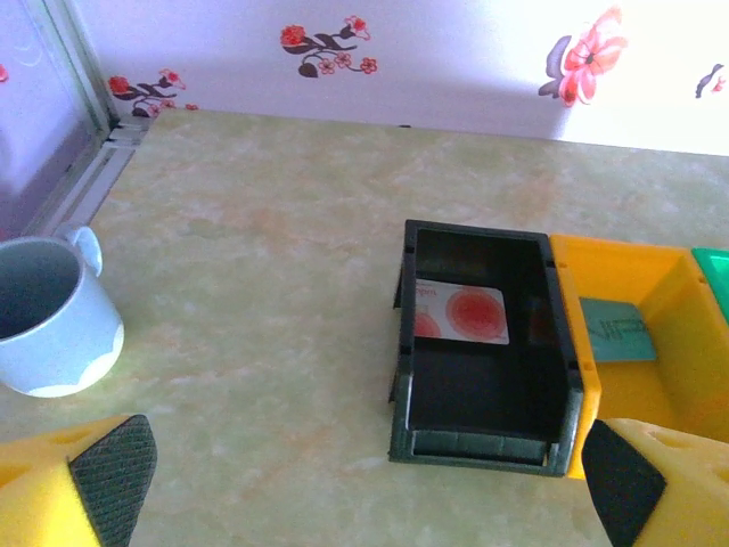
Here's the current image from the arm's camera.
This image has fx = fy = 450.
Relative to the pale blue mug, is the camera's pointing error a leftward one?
no
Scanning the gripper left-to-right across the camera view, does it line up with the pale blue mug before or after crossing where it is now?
before
